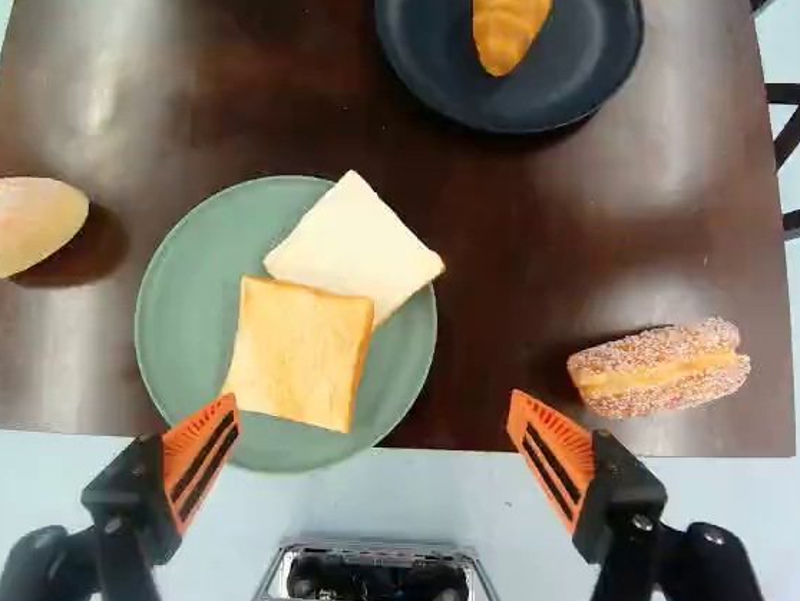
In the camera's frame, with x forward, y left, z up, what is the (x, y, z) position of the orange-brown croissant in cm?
(28.3, -11.6, 26.7)
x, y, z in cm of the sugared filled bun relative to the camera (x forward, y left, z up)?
(24.8, -21.2, -2.7)
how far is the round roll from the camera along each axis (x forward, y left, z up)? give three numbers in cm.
(26.5, 28.1, 8.5)
